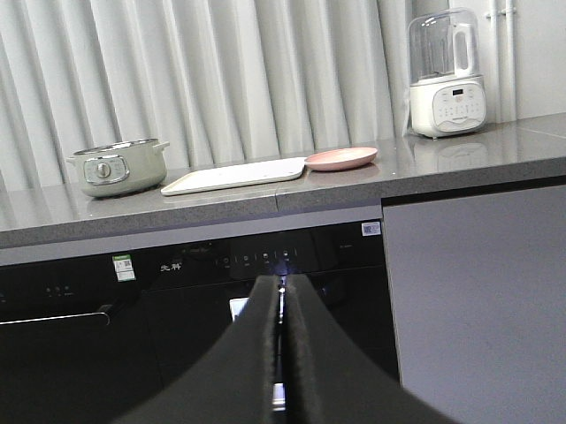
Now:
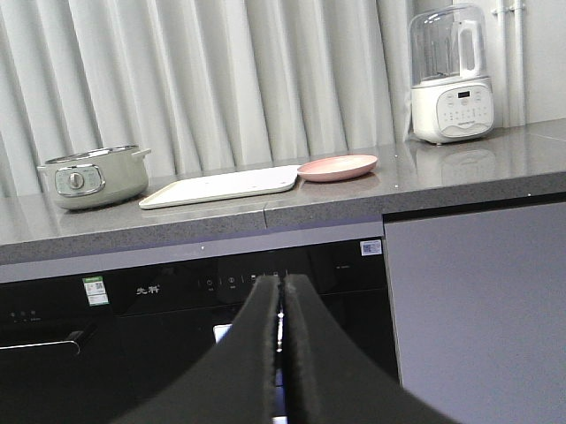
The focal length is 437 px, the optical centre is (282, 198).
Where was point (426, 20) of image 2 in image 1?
[423, 23]
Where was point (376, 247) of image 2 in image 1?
[375, 228]
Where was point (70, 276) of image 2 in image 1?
[101, 254]
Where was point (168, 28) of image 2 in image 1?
[183, 30]
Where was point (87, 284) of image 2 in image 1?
[116, 262]
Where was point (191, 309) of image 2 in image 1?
[209, 285]
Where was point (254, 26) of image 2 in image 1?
[263, 28]
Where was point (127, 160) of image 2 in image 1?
[148, 152]
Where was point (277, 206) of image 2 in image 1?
[287, 191]
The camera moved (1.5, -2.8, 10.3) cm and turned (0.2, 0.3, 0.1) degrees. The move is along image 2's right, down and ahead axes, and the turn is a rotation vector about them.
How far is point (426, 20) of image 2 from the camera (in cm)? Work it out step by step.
Match in image 1: (423, 23)
Lens distortion: small
With the camera's turn undone = (423, 23) rotated by (-0.2, -0.3, -0.1) degrees = (420, 25)
Parallax in x = 420 - 426 = -6 px, too small to triangulate
Depth ~ 123.0 cm
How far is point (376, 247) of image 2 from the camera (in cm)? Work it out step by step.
Match in image 1: (375, 228)
Lens distortion: small
With the camera's turn undone = (375, 228) rotated by (-0.2, -0.3, -0.1) degrees = (373, 229)
Parallax in y = 229 - 247 = -18 px
Pixels from centre = 229 - 198 = 31 px
Depth = (focal length * move down - pixels from centre * move ahead) / parallax = (437 * (-2.8) - 31 * 10.3) / (-18) = (-1223.6 - 319.3) / (-18) = -1542.9 / (-18) = 85.7 cm
